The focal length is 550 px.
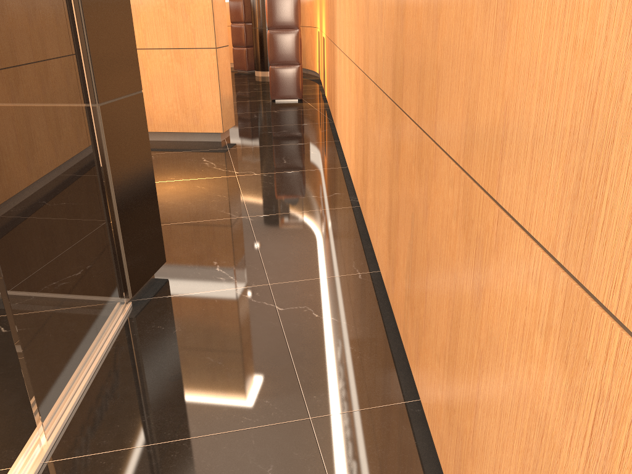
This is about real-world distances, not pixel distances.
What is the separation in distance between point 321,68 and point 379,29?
7184 mm

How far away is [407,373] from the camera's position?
80.9 inches

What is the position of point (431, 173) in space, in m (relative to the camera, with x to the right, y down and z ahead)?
(0.32, -0.18, 1.51)

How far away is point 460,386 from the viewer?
4.23 ft

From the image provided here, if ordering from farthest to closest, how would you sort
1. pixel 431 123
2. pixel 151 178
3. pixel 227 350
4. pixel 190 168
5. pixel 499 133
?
pixel 190 168 > pixel 151 178 > pixel 227 350 > pixel 431 123 > pixel 499 133

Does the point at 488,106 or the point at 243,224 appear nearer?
the point at 488,106

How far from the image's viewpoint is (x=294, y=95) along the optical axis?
8072 mm

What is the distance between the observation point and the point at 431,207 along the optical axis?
1.53 meters

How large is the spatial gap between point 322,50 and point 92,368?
24.3 feet

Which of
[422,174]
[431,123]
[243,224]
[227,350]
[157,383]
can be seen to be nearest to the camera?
[431,123]

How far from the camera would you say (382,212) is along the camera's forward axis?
248cm

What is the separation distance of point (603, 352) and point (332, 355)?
5.16 feet

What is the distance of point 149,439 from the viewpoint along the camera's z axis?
1766 millimetres

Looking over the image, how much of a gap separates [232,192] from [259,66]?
7760mm

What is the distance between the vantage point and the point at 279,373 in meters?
2.07

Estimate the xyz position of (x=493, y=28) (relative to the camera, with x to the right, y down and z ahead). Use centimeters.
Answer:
(32, -38, 100)

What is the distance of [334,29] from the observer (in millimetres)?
5459

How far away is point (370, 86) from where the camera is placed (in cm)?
278

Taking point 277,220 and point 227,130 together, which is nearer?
point 277,220

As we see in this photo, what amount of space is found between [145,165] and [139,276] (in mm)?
530

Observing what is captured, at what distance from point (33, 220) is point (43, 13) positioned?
0.69 m

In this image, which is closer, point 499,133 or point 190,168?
point 499,133

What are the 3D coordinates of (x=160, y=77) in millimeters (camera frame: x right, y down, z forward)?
(-1576, -1613, 5535)
